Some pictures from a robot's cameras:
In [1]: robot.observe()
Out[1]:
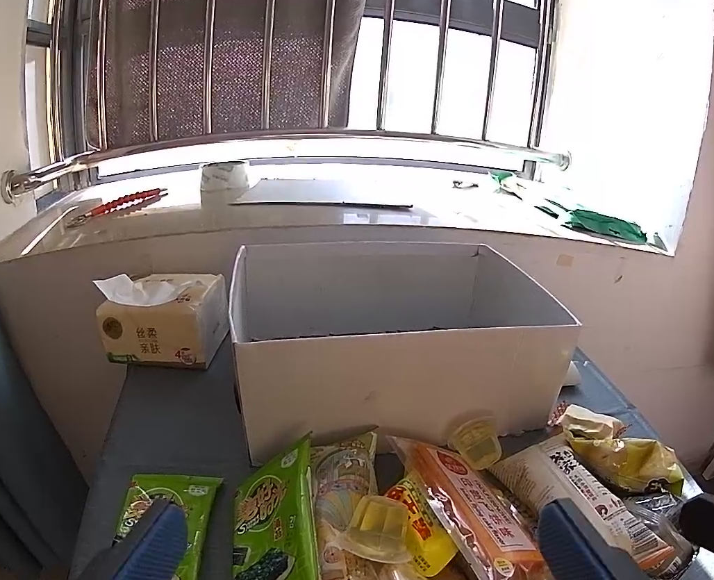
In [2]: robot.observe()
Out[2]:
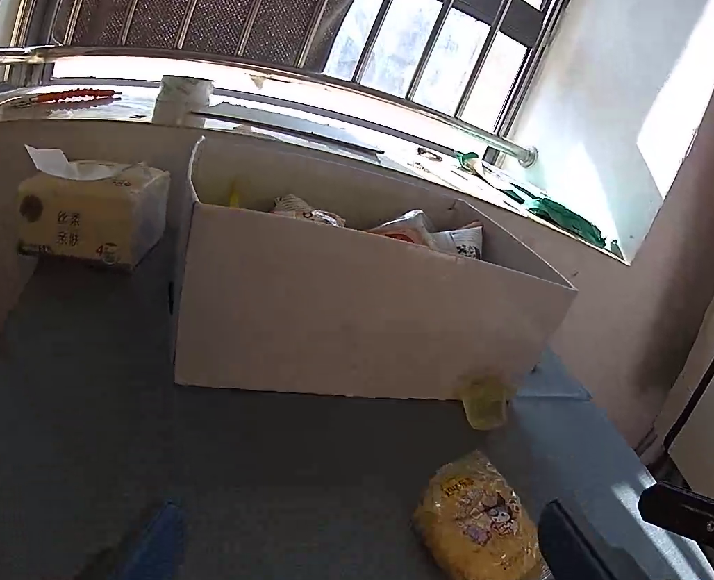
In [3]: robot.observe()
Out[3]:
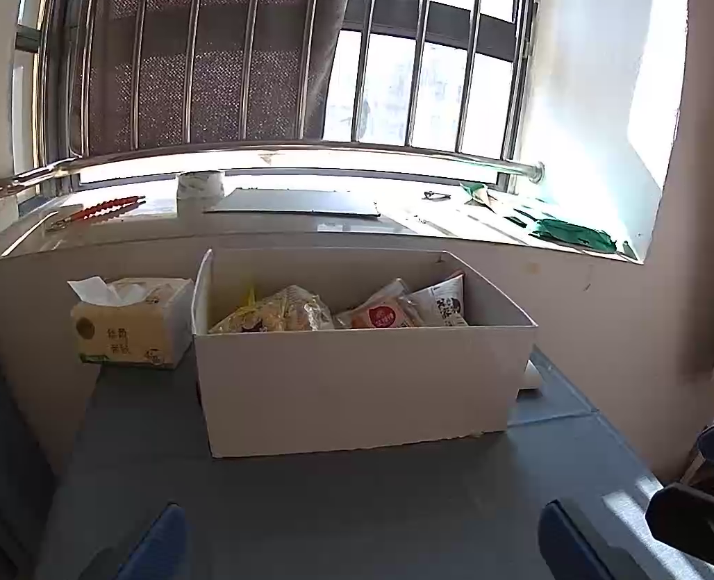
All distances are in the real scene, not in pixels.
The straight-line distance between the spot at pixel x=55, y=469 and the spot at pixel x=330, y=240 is 662 mm.
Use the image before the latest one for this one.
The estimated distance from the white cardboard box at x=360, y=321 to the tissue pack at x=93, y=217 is 251 mm.
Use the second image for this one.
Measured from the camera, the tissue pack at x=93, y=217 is 317 mm away.
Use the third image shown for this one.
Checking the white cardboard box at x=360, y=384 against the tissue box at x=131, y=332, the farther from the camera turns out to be the tissue box.
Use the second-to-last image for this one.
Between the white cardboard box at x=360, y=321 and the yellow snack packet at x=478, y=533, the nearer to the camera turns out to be the yellow snack packet.
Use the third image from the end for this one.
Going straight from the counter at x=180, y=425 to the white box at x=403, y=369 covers 218 mm.
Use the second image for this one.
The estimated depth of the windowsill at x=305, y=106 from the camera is 936 mm.
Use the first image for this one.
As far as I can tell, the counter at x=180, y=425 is 362 mm from the camera.
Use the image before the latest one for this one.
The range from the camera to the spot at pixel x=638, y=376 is 906 mm.
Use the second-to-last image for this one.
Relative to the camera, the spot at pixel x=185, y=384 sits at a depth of 252 mm.
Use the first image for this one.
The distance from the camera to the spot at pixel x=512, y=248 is 599 mm.
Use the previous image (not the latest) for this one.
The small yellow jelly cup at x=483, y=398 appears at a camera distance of 311 mm.
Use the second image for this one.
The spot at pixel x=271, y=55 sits 794 mm from the camera.
